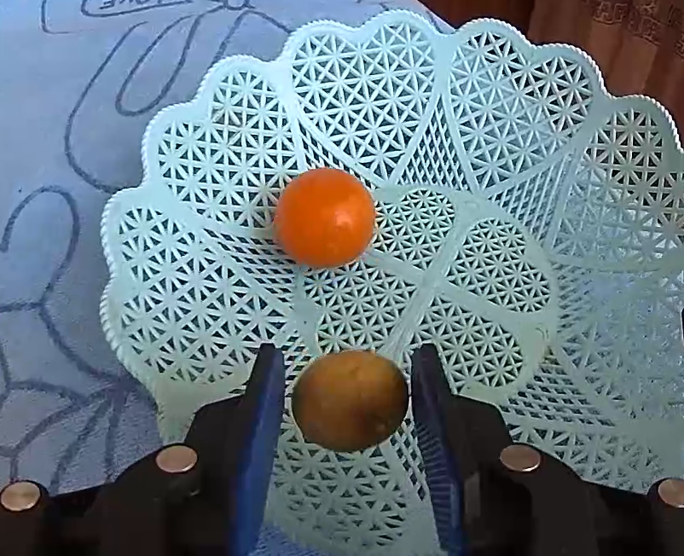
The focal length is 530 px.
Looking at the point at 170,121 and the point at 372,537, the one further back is the point at 170,121.
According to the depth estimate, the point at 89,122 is 25 cm from the camera.
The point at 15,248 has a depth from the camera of 20 cm.
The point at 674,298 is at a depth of 16 cm.
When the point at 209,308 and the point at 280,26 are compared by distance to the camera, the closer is the point at 209,308.
